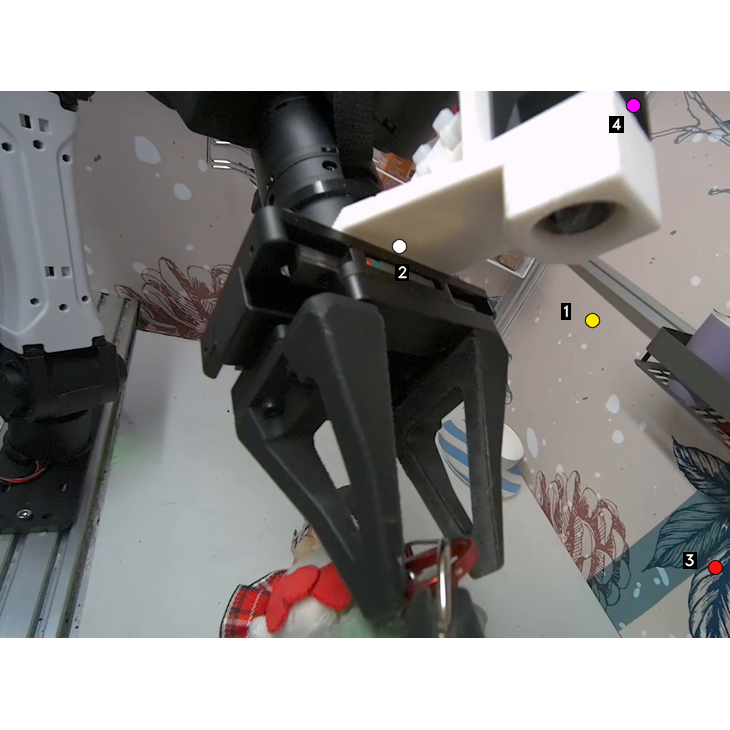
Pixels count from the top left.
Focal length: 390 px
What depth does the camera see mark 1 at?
Roughly 75.1 centimeters.

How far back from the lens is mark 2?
Roughly 13.5 centimeters.

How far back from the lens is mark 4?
Roughly 8.1 centimeters.

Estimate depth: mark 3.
Roughly 50.2 centimeters.

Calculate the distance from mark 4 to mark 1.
Roughly 79.2 centimeters.

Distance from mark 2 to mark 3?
Roughly 72.8 centimeters.

